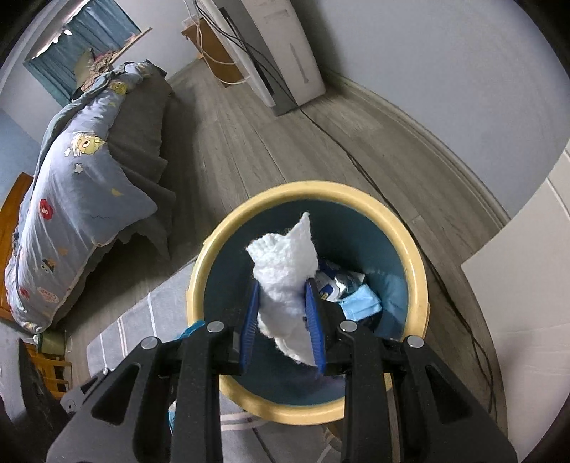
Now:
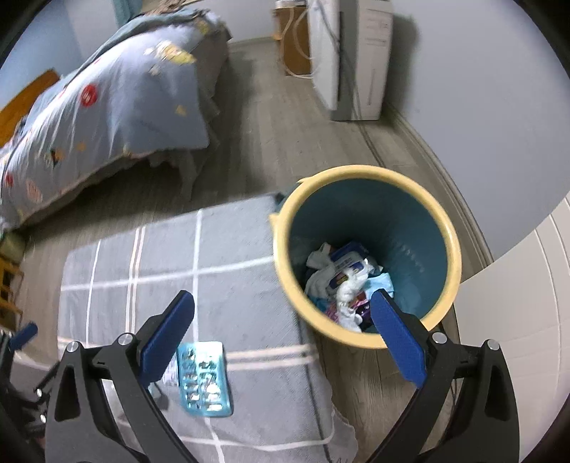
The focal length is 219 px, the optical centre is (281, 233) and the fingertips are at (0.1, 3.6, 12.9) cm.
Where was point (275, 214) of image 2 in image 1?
[187, 292]
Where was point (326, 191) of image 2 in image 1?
[238, 239]
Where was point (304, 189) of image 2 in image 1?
[204, 255]
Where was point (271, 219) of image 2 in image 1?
[186, 297]
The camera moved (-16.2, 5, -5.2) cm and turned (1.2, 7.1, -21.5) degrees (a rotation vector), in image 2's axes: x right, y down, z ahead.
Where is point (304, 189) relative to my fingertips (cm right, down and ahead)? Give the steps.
In image 1: (204, 255)
Lens distortion: small
Without the rotation = (204, 255) rotated by (-1.2, -7.1, 21.5) degrees = (169, 224)
Disparity in x = 169 - 304 = -135 px
Pixels from centre = 169 - 281 = -112 px
Depth = (focal length · move right - pixels from centre · move ahead) / disparity = (219 · (-16.2) - (-112) · (-5.2)) / (-135) = (-3547.8 - 582.4) / (-135) = -4130.2 / (-135) = 30.6 cm
Right of the camera = (x - centre x) · depth / focal length = (304 - 281) · 30.6 / 219 = 3.2 cm
Down from the camera = (y - centre y) · depth / focal length = (189 - 233) · 30.6 / 219 = -6.1 cm
Offset = (right, down, depth) - fingertips = (3.2, -6.1, 30.6) - (0.1, 3.6, 12.9) = (3.1, -9.7, 17.7) cm
Between the fingers? no
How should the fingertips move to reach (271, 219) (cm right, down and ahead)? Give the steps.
In image 1: (186, 297)
Lens distortion: too large to triangulate
Depth ≈ 28.7 cm
Right of the camera = (x - centre x) · depth / focal length = (271 - 281) · 28.7 / 219 = -1.3 cm
Down from the camera = (y - centre y) · depth / focal length = (219 - 233) · 28.7 / 219 = -1.8 cm
Offset = (right, down, depth) - fingertips = (-1.3, -1.8, 28.7) - (0.1, 3.6, 12.9) = (-1.4, -5.4, 15.8) cm
Between the fingers? no
